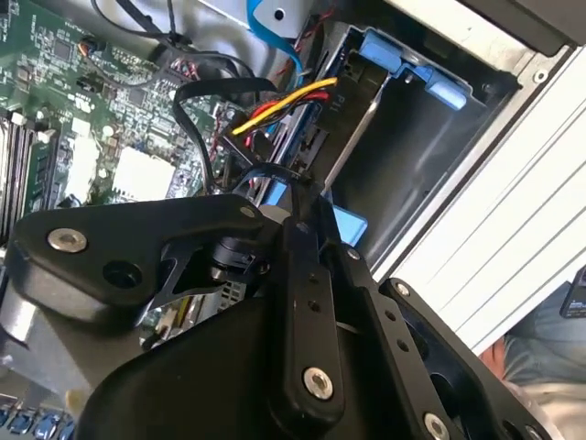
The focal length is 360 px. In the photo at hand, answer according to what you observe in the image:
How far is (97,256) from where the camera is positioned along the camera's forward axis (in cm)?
7.0

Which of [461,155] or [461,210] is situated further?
[461,210]

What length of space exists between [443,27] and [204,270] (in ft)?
0.378

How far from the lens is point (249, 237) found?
104 millimetres

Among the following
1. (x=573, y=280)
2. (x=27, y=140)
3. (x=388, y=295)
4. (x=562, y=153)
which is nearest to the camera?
(x=388, y=295)

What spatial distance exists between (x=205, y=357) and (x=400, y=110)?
22.6 cm

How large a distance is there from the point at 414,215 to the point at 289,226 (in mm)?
84

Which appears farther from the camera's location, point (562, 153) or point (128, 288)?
point (562, 153)

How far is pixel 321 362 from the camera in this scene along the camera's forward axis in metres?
0.067

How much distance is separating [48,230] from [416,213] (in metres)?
0.150

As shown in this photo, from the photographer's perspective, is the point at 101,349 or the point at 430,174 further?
the point at 430,174

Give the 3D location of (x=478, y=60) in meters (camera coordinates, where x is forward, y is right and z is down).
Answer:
(0.144, 0.075, -0.064)

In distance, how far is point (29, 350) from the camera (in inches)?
2.70

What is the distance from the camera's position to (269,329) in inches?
3.11

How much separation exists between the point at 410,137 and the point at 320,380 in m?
0.185

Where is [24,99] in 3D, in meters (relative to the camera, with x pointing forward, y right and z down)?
(0.288, -0.215, -0.096)

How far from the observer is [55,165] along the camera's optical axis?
31.5cm

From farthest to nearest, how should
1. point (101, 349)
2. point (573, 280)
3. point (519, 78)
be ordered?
1. point (573, 280)
2. point (519, 78)
3. point (101, 349)

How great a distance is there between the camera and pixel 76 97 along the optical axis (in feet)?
0.938

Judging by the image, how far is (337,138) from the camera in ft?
0.540

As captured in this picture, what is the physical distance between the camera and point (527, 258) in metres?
0.395

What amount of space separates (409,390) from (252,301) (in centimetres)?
3.9

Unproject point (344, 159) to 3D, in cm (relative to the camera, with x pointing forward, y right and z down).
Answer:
(17.2, 2.5, -2.8)
